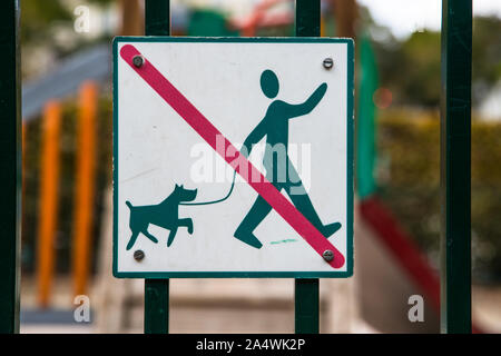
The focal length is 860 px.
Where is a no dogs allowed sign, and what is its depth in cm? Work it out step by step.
Location: (232, 157)
Edges: (114, 157), (352, 157)
Size in pixels = 352 − 114 = 238 px
Actual size ≈ 19.8 cm
Distance = focal length × actual size / size in pixels = 860 × 19.8 / 238 = 71.5 cm
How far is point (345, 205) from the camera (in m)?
0.717
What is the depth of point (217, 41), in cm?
72.0
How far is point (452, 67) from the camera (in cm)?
73.0
